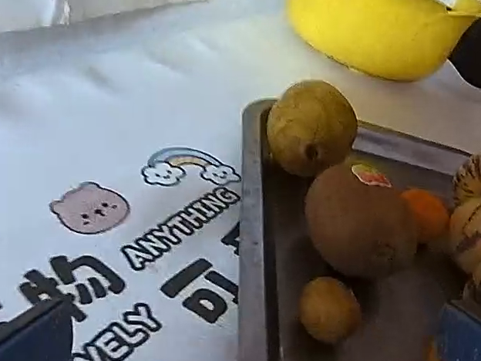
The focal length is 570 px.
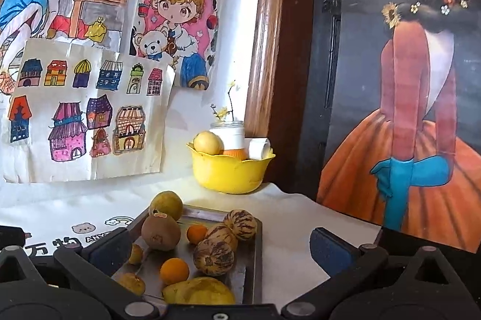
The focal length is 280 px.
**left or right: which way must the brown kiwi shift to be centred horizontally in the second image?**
right

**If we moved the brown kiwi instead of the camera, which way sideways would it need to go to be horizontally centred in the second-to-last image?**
left

